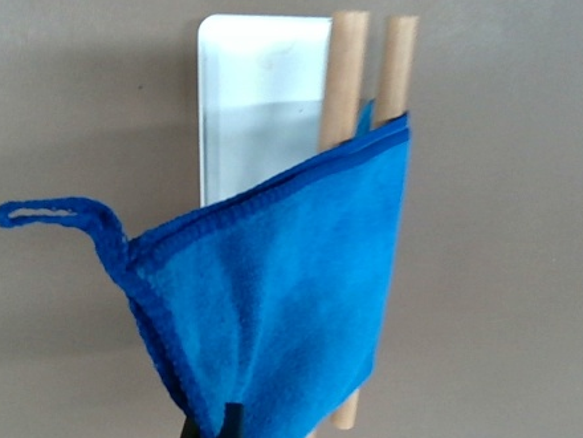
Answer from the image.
How far are point column 188, row 158 and point column 278, row 293 from each other, in centimeters? Return JSON. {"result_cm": 17.2}
Along the viewing direction, how far away is the towel at column 282, row 295, in centimeters? Return JSON. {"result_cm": 19.6}
If I'm looking through this camera, how far away is point column 171, row 319, in centimeters? Return JSON. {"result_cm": 13.6}
I need to know: is point column 61, row 413 nearer the camera than point column 278, row 293 is? Return JSON. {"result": false}
Checking: how far is point column 206, row 76 from my camera right now, in centimeters? Return JSON. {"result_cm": 32.4}
